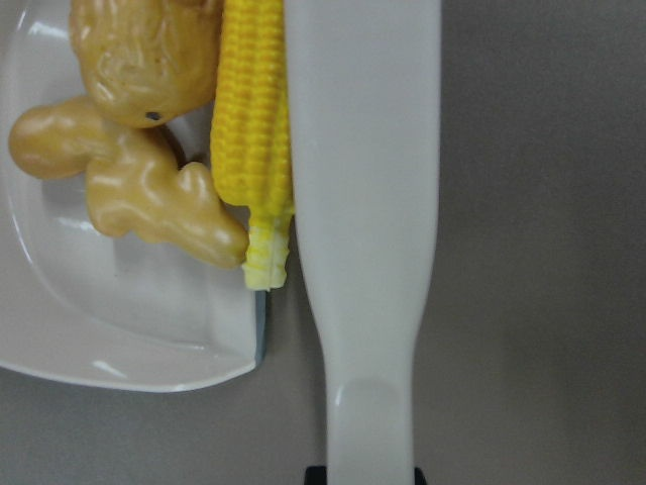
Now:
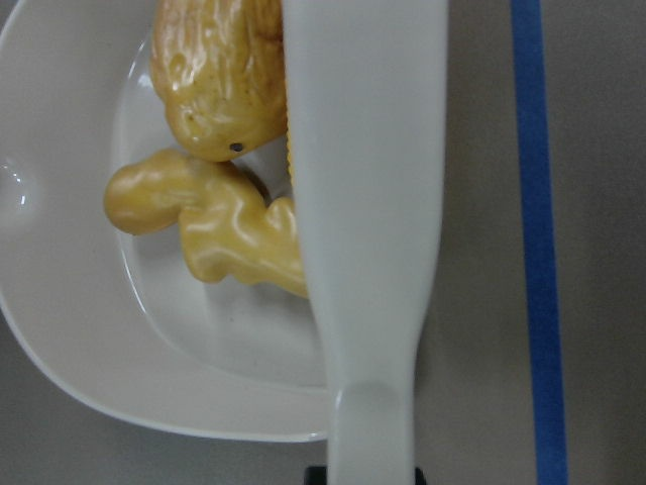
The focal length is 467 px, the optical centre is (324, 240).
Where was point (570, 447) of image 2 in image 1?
hidden
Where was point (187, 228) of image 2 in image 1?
moved
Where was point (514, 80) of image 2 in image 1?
hidden
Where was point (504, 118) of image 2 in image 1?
hidden
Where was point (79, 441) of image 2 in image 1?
out of view
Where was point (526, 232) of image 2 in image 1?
hidden
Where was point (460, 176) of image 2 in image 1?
hidden
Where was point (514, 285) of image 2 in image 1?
hidden
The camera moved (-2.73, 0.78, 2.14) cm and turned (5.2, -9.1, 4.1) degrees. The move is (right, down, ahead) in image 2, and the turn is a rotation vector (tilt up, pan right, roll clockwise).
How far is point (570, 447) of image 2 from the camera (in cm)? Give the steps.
Same point in image 1: hidden, so can't triangulate
Depth by eye ~ 16.4 cm
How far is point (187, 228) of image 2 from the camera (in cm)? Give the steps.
Same point in image 1: it moved, so can't triangulate
Depth by eye ~ 20.3 cm
